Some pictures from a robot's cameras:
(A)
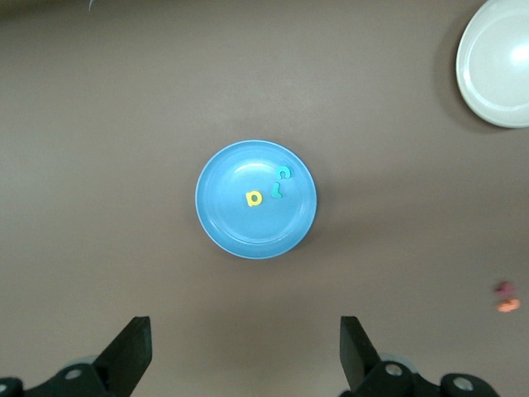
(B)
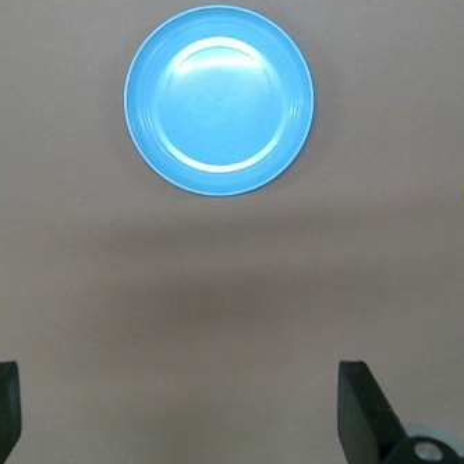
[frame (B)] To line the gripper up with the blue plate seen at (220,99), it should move 1.6 centimeters to the right and 10.0 centimeters up.
